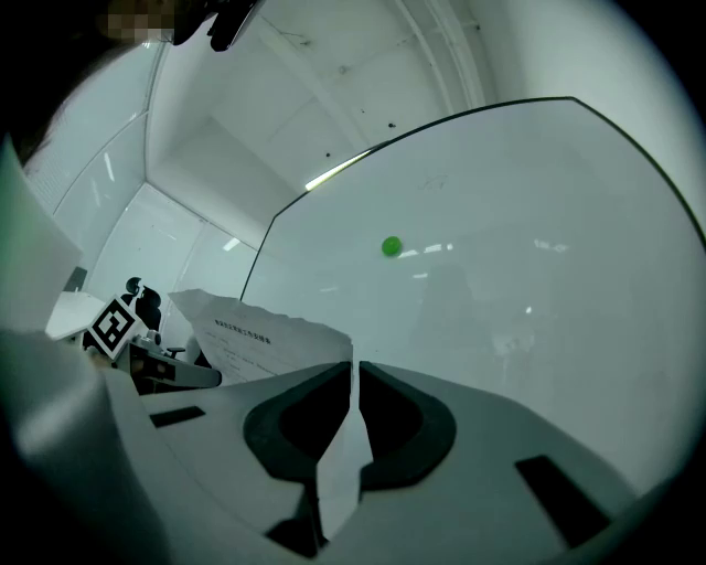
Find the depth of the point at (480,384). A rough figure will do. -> around 5 inches
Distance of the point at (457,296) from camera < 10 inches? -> yes
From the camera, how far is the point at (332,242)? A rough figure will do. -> around 14 inches
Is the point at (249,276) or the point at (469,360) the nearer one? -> the point at (469,360)
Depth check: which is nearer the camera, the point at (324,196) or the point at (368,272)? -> the point at (368,272)
